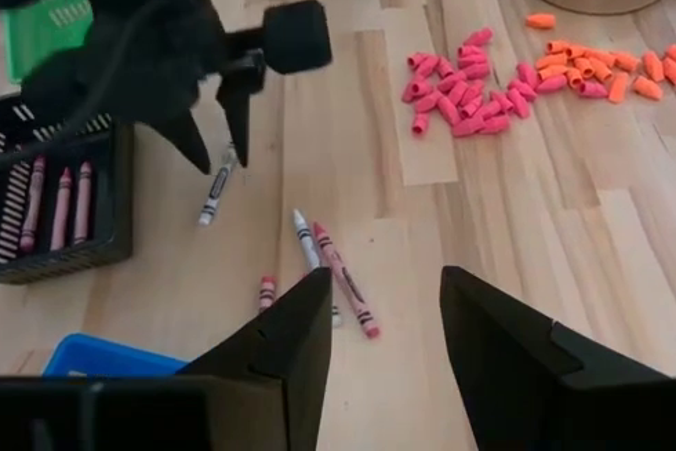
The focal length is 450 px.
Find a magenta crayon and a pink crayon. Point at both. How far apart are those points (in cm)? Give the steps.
Magenta crayon: at (62, 208), depth ≈ 34.7 cm
Pink crayon: at (366, 317), depth ≈ 28.7 cm
Gap across the image ≈ 24.4 cm
Depth gap = 34.7 - 28.7 = 6.0 cm
Total distance = sqrt(gap across the image^2 + depth gap^2) = sqrt(24.4^2 + 6.0^2) = 25.1 cm
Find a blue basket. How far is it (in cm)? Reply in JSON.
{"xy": [90, 355], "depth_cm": 24.8}
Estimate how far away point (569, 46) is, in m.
0.385
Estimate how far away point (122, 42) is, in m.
0.208
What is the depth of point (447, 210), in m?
0.328
